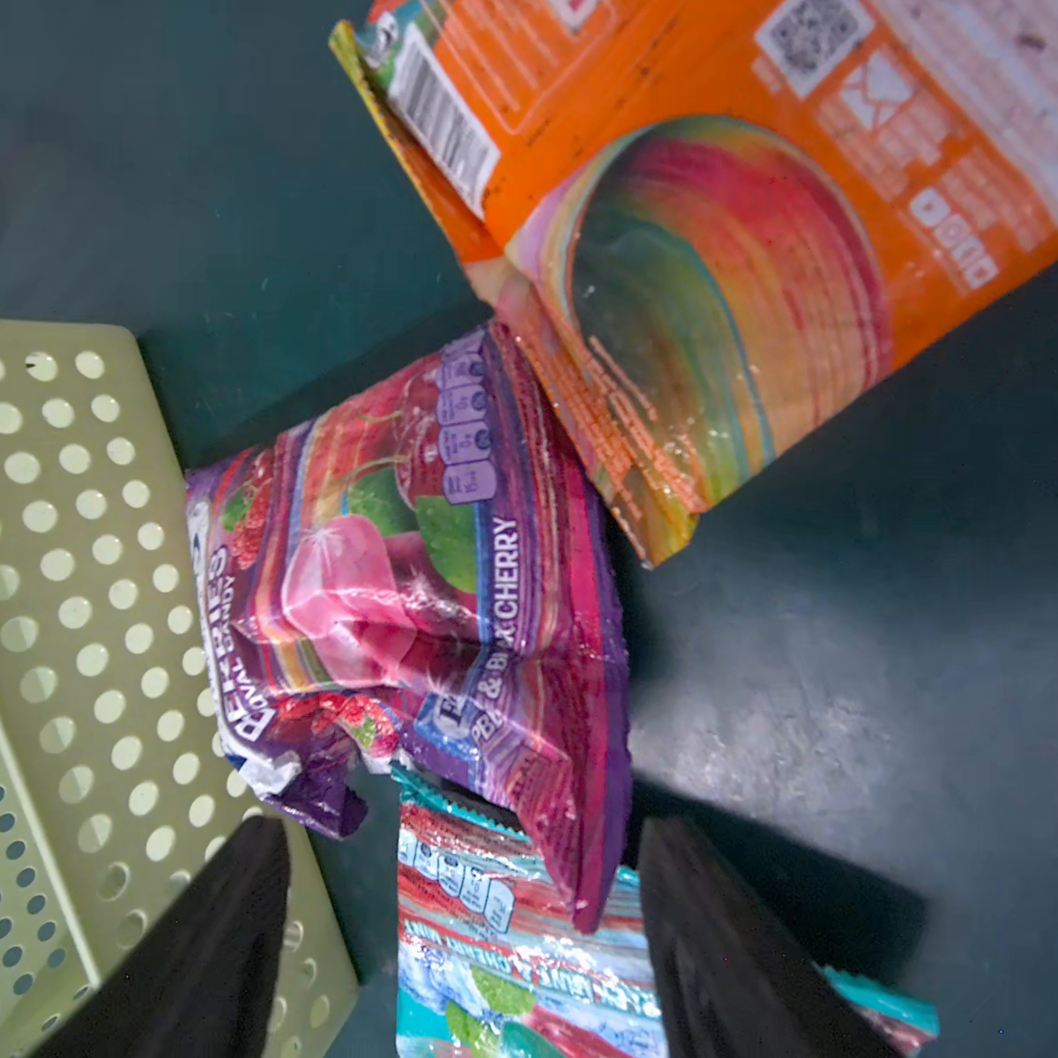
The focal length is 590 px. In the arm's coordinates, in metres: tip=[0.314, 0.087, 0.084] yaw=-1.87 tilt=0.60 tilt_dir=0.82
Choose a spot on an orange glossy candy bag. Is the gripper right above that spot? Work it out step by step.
Orange glossy candy bag: pixel (733, 257)
Spot straight below the gripper: (540, 747)
Offset right in the picture ≈ 0.026 m
Offset up in the picture ≈ 0.090 m
Picture right, in the arm's axes = (cos(yaw), sin(yaw)) = (cos(-1.87), sin(-1.87)) = (-0.295, -0.956)
Picture up, in the arm's axes = (-sin(yaw), cos(yaw)) = (0.956, -0.295)
Move = offset right × picture right + offset up × picture up = 0.026 × (-0.295, -0.956) + 0.090 × (0.956, -0.295) = (0.078, -0.051) m
Target = tip + move = (0.314, 0.087) + (0.078, -0.051) = (0.392, 0.036) m
Distance to move = √(0.078² + (-0.051)²) = 0.093 m
Lined up (within 0.02 m)? 0.093 ≥ 0.02, so no
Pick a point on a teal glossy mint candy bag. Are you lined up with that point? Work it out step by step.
Teal glossy mint candy bag: pixel (502, 933)
Spot straight below the gripper: (540, 747)
Offset right in the picture ≈ -0.018 m
Offset up in the picture ≈ -0.070 m
Picture right, in the arm's axes = (cos(yaw), sin(yaw)) = (cos(-1.87), sin(-1.87)) = (-0.295, -0.956)
Picture up, in the arm's axes = (-sin(yaw), cos(yaw)) = (0.956, -0.295)
Move = offset right × picture right + offset up × picture up = -0.018 × (-0.295, -0.956) + (-0.070) × (0.956, -0.295) = (-0.062, 0.038) m
Target = tip + move = (0.314, 0.087) + (-0.062, 0.038) = (0.252, 0.125) m
Distance to move = √((-0.062)² + 0.038²) = 0.073 m
Lined up (within 0.02 m)? 0.073 ≥ 0.02, so no
